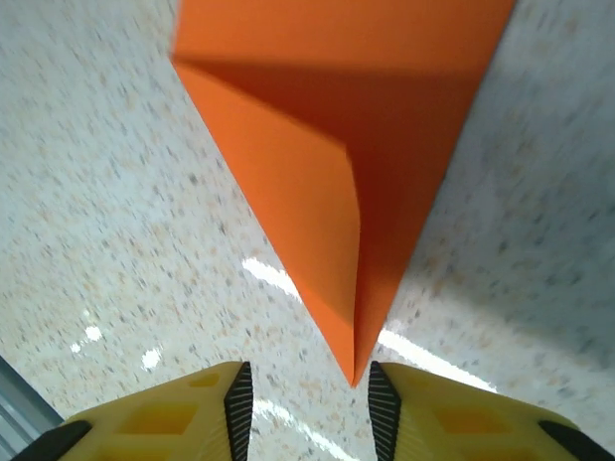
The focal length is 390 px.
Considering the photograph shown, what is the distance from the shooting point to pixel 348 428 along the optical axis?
0.473 ft

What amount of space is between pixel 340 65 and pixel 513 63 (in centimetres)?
4.9

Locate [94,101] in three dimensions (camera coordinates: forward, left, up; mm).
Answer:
(182, 100, 61)

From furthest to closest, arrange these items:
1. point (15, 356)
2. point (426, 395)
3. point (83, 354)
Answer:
1. point (15, 356)
2. point (83, 354)
3. point (426, 395)

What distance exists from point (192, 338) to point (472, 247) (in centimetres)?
12.7

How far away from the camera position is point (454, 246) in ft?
0.381

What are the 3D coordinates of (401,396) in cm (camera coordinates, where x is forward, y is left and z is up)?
(7.0, -1.7, -3.0)

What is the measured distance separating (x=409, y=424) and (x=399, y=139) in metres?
0.082

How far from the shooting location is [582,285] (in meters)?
0.102

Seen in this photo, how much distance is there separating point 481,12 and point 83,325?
0.235 m

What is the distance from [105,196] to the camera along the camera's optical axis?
0.621 feet

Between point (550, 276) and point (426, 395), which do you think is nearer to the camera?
point (426, 395)

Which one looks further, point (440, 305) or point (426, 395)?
point (440, 305)

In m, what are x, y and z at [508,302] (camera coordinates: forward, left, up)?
(0.111, -0.058, -0.021)

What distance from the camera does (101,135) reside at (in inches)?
7.23

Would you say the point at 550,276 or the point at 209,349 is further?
the point at 209,349

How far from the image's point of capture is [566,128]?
98 mm

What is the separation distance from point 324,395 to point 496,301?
0.073 m

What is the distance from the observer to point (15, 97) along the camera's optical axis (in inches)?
8.38

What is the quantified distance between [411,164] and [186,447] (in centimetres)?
9.4

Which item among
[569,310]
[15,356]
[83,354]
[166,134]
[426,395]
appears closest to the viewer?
[426,395]

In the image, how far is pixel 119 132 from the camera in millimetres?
177

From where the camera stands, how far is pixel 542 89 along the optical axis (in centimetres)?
10.0
